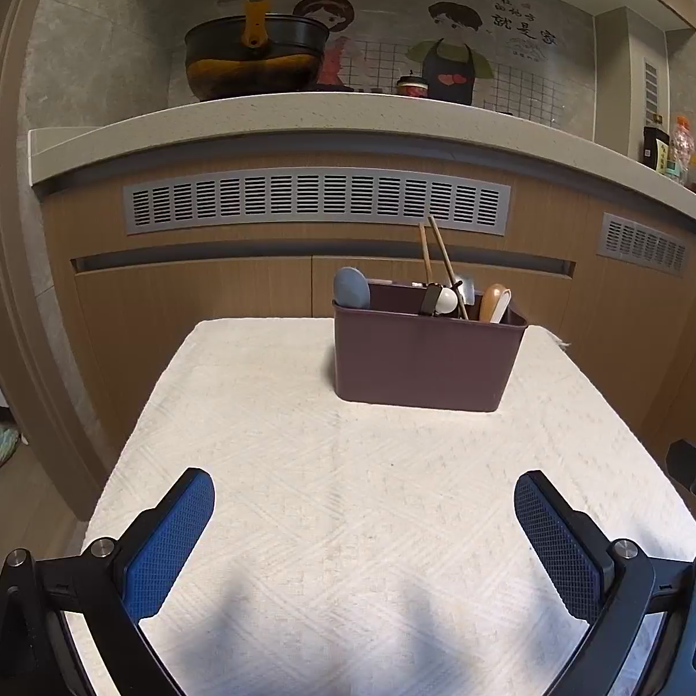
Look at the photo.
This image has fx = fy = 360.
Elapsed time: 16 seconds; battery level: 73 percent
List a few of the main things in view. Utensil bin, table, pan, cabinets, bottles
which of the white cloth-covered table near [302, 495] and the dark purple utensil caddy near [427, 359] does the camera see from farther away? dark purple utensil caddy
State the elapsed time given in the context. The elapsed time is 16 seconds.
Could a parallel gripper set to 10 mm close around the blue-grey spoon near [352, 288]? no
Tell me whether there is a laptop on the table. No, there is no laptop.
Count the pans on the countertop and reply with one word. One
